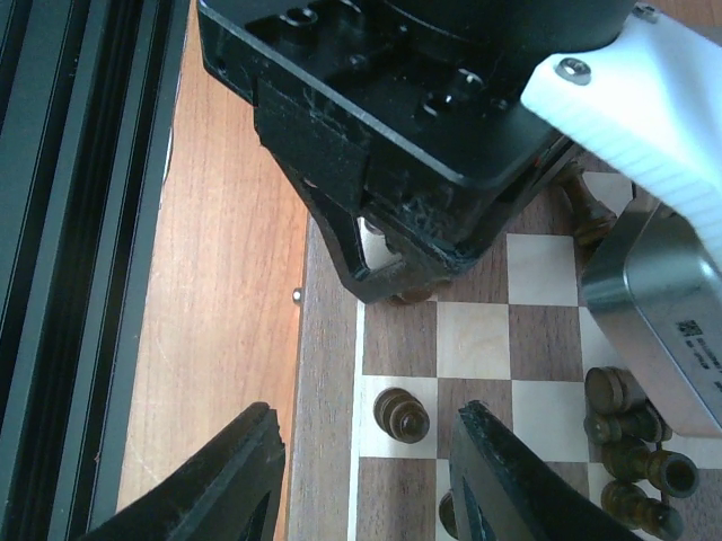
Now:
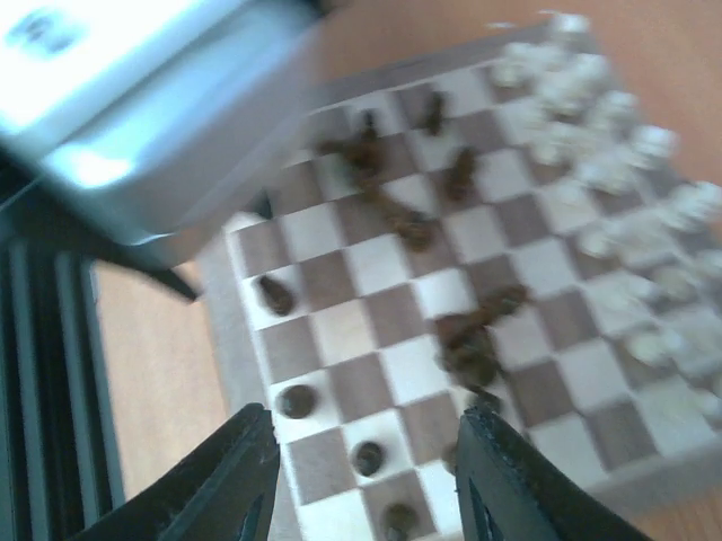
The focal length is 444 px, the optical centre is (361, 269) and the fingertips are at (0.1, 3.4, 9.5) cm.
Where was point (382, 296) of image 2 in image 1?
[537, 314]
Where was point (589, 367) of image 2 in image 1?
out of view
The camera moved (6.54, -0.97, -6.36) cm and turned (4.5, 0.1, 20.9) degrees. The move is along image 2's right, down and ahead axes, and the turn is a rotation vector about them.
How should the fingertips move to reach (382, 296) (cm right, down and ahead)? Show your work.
In image 1: (537, 314)
Lens distortion: small
With the camera's turn undone = (537, 314) rotated by (-4.5, -0.1, -20.9) degrees = (548, 282)
Shift in x = 548 - 382 = 166 px
Pixels from centre = 548 - 361 = 187 px
Depth = (focal length * move right - pixels from centre * move ahead) / shift = (444 * 6.54 - 187 * (-6.36)) / 166 = (2903.76 - (-1189.32)) / 166 = 4093.08 / 166 = 24.7 cm
Right of the camera = (x - centre x) * depth / focal length = (382 - 361) * 24.7 / 444 = 1.2 cm
Down from the camera = (y - centre y) * depth / focal length = (296 - 269) * 24.7 / 444 = 1.5 cm
Offset = (right, down, depth) - fingertips = (1.2, 1.5, 24.7) - (0.1, 3.4, 9.5) = (1.1, -1.9, 15.2) cm
Between the fingers? no
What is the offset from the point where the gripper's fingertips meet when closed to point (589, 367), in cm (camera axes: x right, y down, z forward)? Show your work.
In image 1: out of view, so can't triangulate
Depth by eye ≈ 23.0 cm
Right of the camera ≈ 11.9 cm
Down from the camera ≈ 5.2 cm
Offset = (right, down, depth) - fingertips = (11.9, 5.2, 23.0) - (0.1, 3.4, 9.5) = (11.8, 1.8, 13.5) cm
Between the fingers? no
